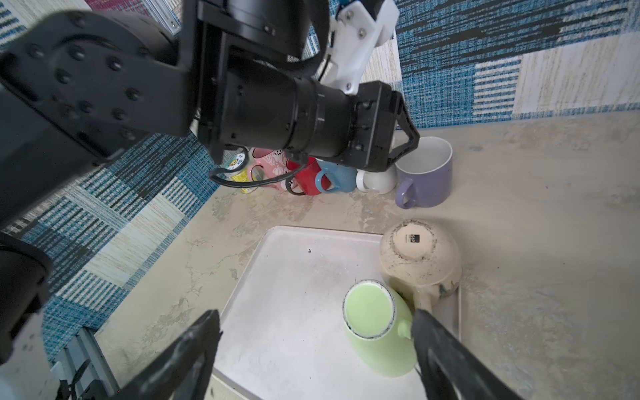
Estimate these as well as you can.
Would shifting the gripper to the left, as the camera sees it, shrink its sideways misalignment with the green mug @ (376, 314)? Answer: no
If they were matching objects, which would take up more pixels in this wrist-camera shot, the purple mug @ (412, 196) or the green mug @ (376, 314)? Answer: the green mug
